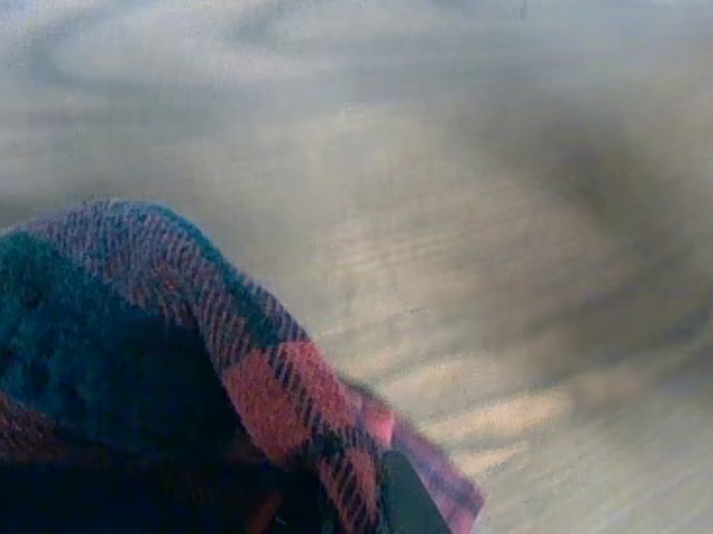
The image puts the point at (549, 237) at a depth of 34.0 centimetres.
The distance between the lens and the plaid shirt at (105, 397) is 15.9 centimetres.
The distance separating the point at (562, 238) and the point at (491, 387) is roughly 9.9 centimetres.
Measured in 3D, the distance from the point at (378, 401) to the plaid shirt at (105, 397) is 13.9 centimetres.
Along the camera's viewing axis, the point at (605, 275) is 34.1 centimetres out.
In the real scene, the point at (549, 237) and the point at (92, 66) are separated by 24.7 centimetres, point to point.
The point at (605, 275) and the point at (154, 41) are 26.5 centimetres apart.
